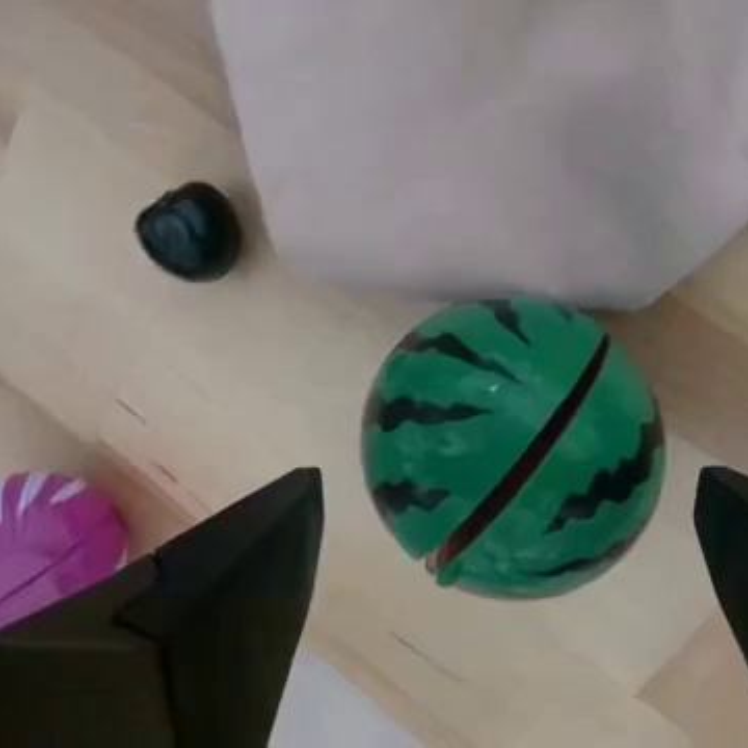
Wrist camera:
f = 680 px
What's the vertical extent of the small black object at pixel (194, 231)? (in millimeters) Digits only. 23
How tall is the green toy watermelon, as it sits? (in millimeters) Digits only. 62
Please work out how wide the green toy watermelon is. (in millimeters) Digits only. 60
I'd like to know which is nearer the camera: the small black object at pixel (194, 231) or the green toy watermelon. green toy watermelon
